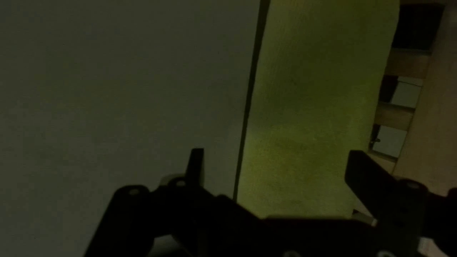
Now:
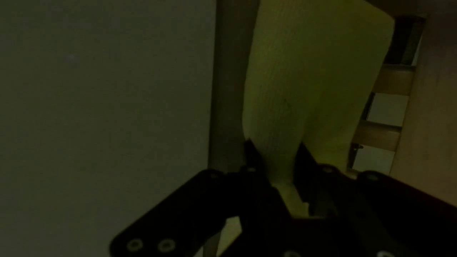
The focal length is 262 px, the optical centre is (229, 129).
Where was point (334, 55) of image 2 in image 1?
[356, 35]
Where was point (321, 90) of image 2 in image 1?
[343, 64]
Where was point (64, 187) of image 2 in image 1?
[140, 127]
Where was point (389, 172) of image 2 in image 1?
[400, 151]
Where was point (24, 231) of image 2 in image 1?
[111, 157]
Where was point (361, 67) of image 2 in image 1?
[379, 46]
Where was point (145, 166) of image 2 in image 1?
[198, 118]
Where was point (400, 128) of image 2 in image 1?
[414, 109]
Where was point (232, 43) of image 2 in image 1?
[272, 21]
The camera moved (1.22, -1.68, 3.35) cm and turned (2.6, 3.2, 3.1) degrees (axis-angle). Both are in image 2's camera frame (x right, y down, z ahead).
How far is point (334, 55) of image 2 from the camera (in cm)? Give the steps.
Same point in image 1: (356, 35)
Lens distortion: small
Without the rotation = (356, 35) rotated by (-2.6, -3.2, -3.1) degrees = (332, 44)
Disparity in y = 44 - 55 = -11 px
Pixels from centre = 44 - 129 = -85 px
Depth = (focal length · move down - pixels from centre · move ahead) / disparity = (262 · (-1.68) - (-85) · 3.35) / (-11) = (-440.16 - (-284.75)) / (-11) = -155.41 / (-11) = 14.1 cm
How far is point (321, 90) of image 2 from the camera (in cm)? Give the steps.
Same point in image 1: (343, 64)
Lens distortion: small
Without the rotation = (343, 64) rotated by (-2.6, -3.2, -3.1) degrees = (322, 72)
Disparity in y = 72 - 90 = -18 px
Pixels from centre = 72 - 129 = -57 px
Depth = (focal length · move down - pixels from centre · move ahead) / disparity = (262 · (-1.68) - (-57) · 3.35) / (-18) = (-440.16 - (-190.95)) / (-18) = -249.21 / (-18) = 13.8 cm
